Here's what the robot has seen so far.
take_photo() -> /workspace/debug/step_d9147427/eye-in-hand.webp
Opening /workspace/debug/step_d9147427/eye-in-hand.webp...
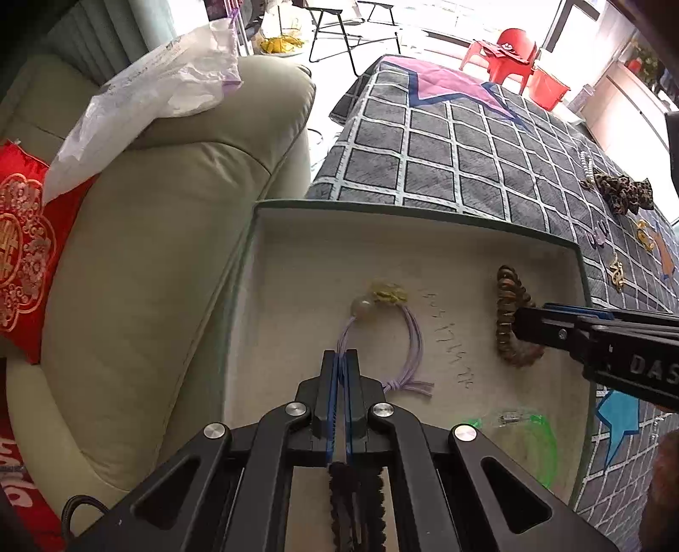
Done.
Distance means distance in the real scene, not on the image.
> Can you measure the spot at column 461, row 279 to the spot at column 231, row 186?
29.5 centimetres.
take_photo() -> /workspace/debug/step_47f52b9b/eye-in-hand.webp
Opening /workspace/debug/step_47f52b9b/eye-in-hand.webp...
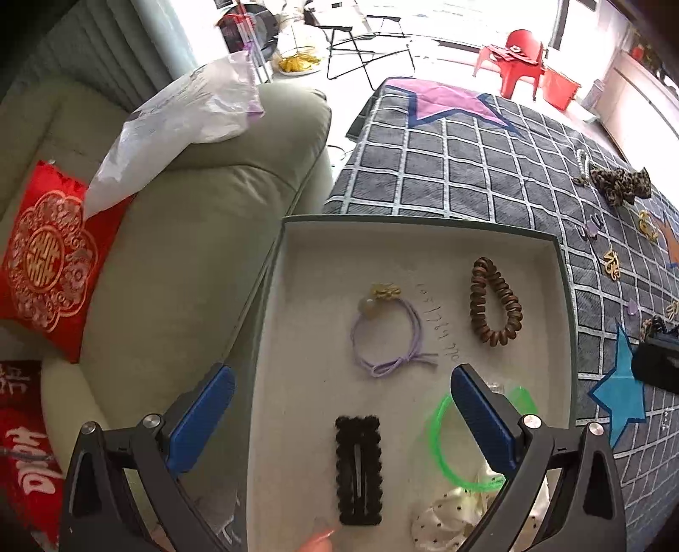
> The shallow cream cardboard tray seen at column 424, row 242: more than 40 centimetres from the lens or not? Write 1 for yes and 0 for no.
0
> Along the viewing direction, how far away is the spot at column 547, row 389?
13.6 centimetres.
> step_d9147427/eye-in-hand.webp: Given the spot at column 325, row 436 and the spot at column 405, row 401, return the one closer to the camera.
The spot at column 325, row 436.
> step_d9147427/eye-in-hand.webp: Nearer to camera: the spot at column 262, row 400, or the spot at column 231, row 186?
The spot at column 262, row 400.
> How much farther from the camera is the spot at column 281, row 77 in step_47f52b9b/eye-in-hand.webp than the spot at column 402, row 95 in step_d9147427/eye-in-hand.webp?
119.7 centimetres.
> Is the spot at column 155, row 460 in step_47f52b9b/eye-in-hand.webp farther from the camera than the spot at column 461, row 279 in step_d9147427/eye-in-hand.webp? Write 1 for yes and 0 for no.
0
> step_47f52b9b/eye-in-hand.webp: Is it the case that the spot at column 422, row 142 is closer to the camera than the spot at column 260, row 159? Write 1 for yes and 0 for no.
1
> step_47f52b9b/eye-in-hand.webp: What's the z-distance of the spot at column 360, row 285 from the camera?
18.4 centimetres.
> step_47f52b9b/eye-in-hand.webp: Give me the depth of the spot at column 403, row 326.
17.1 centimetres.
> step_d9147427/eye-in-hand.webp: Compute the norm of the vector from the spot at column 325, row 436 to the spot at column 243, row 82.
44.4 centimetres.
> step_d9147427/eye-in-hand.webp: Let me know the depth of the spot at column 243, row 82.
28.5 centimetres.
